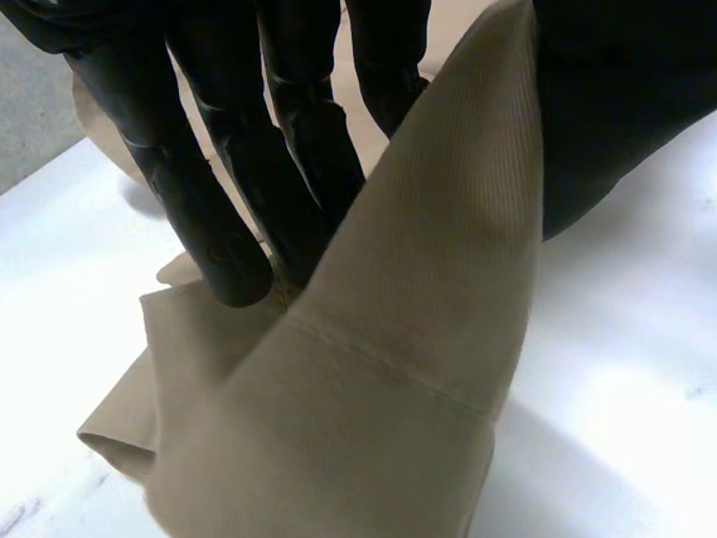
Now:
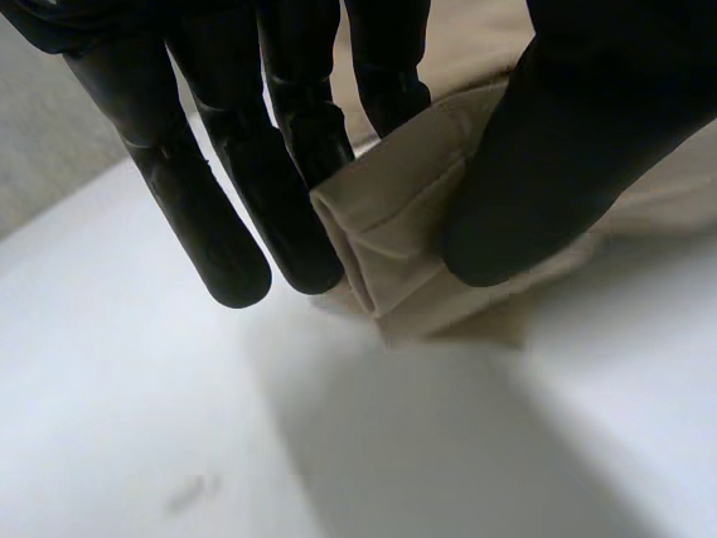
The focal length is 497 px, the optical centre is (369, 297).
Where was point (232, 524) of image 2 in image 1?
[47, 535]
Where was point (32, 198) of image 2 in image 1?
out of view
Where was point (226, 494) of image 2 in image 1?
[44, 513]
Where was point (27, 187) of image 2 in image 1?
out of view
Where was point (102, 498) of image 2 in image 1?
out of view
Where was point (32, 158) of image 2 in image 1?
out of view
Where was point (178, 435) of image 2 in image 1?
[6, 475]
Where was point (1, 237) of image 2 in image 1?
out of view
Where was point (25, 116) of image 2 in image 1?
out of view
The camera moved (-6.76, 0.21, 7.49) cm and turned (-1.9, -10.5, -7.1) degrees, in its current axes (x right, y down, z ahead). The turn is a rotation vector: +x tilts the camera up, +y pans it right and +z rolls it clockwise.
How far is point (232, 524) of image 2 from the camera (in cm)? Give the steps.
Same point in image 1: (47, 535)
Lens distortion: small
Without the rotation = (47, 535) rotated by (1.9, 10.5, 7.1) degrees = (145, 462)
Shift in x = 145 − 232 = -87 px
Pixels from centre = 145 − 369 = -224 px
Depth = (focal length × move right − pixels from centre × move ahead) / shift = (497 × (-6.76) − (-224) × 7.49) / (-87) = (-3359.72 − (-1677.76)) / (-87) = -1681.96 / (-87) = 19.3 cm
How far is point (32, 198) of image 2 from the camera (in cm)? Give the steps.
Same point in image 1: out of view, so can't triangulate
Depth ≈ 62.7 cm
